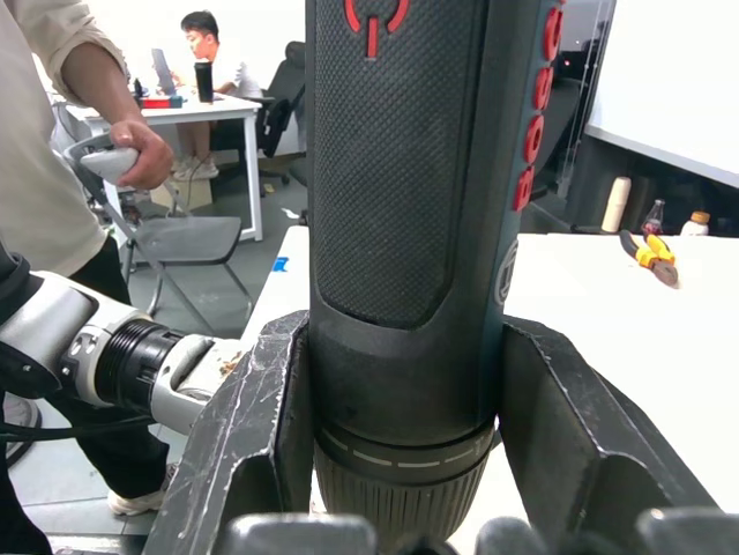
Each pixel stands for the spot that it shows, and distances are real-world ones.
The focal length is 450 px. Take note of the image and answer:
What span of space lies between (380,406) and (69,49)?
713mm

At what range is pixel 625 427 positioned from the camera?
60 millimetres

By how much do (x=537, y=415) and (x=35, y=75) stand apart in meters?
0.74

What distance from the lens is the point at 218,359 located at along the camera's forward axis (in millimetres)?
276

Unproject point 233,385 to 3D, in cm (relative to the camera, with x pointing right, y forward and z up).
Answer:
(-2.1, 6.8, -1.7)

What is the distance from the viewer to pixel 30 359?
0.25 metres

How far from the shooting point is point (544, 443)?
0.07 meters

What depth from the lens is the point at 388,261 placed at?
6.8 centimetres

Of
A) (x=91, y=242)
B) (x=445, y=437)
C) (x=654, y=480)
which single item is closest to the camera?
(x=654, y=480)

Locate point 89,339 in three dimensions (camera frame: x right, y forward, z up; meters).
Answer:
(-0.170, 0.269, -0.039)

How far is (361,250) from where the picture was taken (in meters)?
0.07

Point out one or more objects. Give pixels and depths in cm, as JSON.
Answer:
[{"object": "person", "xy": [58, 174], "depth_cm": 62.0}]

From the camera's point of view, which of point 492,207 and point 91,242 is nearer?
point 492,207

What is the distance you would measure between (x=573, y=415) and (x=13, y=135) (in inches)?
27.51

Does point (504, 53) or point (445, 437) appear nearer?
point (504, 53)

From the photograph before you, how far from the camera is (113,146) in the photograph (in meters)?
0.57

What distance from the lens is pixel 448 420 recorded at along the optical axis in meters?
0.08
